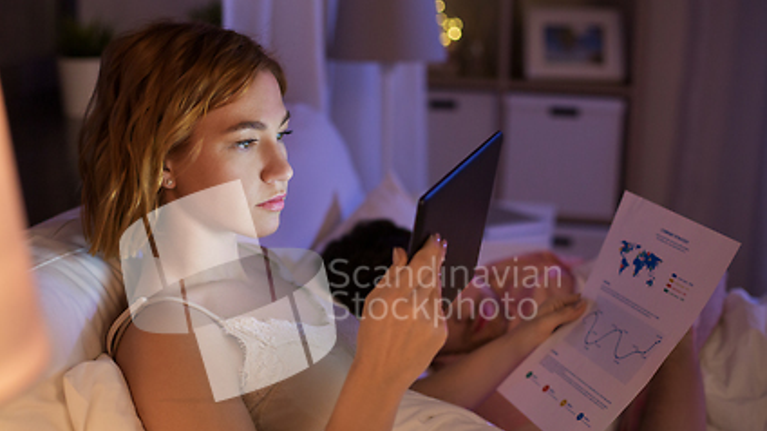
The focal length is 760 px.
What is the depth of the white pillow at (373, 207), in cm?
199.0
